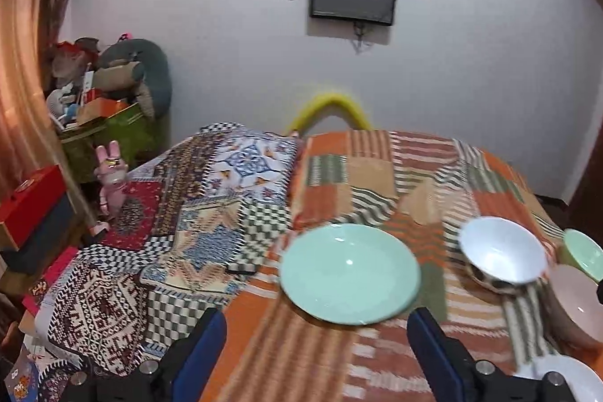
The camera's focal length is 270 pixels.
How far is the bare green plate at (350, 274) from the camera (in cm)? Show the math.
Actual span ≈ 18.3 cm
Edges: (279, 274), (420, 274)
Span in pixels = 420 - 279 = 141 px
Distance from the camera = focal length * actual span / span in pixels = 270 * 18.3 / 141 = 35.0 cm
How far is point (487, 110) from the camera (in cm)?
126.3
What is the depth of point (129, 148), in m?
1.012
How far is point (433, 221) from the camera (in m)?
0.459
